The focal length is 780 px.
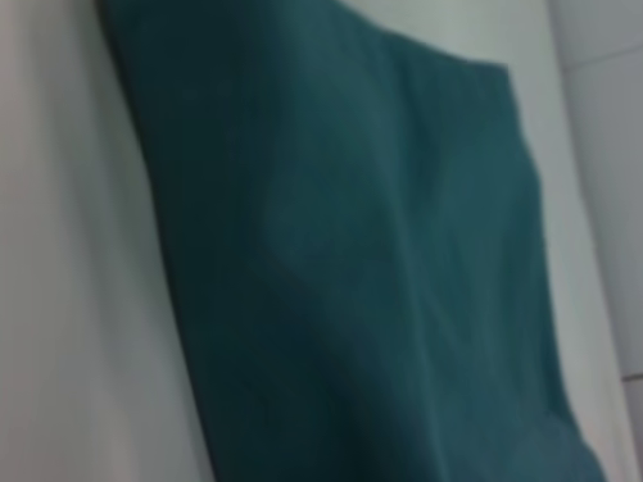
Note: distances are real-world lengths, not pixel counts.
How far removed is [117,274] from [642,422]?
2.538 ft

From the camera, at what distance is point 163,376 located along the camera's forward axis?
0.171 m

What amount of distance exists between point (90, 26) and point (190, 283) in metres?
0.063

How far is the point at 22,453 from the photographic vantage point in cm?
13.4

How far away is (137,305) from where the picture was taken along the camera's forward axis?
168 millimetres

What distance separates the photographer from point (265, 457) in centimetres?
18.5

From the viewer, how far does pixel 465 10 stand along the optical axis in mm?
553

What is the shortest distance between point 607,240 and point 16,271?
2.722 ft

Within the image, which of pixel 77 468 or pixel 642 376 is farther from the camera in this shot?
pixel 642 376

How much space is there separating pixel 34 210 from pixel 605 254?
0.821 m

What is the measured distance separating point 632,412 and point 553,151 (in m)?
0.282

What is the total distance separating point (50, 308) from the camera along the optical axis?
0.146 m

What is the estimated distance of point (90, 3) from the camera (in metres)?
0.176

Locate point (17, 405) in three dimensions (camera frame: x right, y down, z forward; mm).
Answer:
(-53, 29, 135)

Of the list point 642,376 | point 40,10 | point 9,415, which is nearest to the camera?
point 9,415

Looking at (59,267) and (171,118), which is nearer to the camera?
(59,267)

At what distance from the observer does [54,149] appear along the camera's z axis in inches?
6.12

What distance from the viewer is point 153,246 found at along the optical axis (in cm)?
17.7

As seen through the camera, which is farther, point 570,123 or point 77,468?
point 570,123

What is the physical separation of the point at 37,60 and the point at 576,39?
91.3cm

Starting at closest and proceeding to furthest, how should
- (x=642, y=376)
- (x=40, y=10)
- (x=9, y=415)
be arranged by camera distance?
(x=9, y=415)
(x=40, y=10)
(x=642, y=376)

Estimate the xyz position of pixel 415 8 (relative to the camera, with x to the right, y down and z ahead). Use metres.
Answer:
(0.051, -0.128, 0.432)

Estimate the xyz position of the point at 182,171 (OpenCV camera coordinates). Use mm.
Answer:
(-33, -17, 184)
